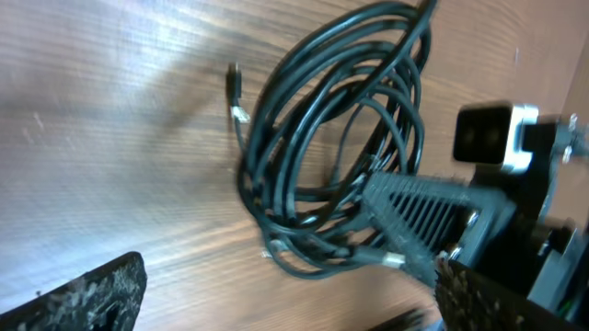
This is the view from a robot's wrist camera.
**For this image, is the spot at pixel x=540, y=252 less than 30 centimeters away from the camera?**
yes

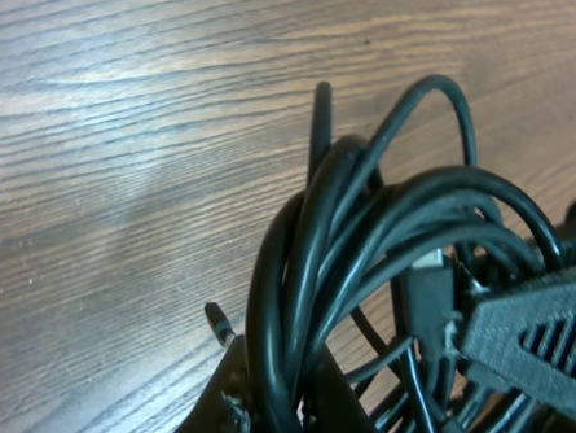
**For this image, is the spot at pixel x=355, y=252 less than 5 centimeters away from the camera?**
no

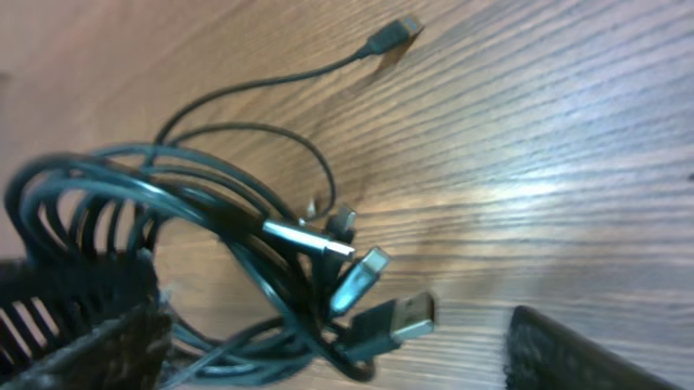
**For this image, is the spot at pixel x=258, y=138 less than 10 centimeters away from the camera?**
no

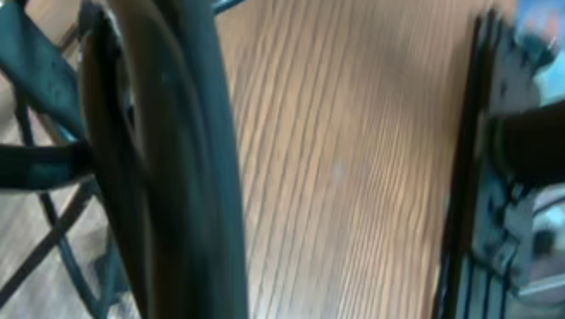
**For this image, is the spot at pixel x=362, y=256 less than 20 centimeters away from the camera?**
no

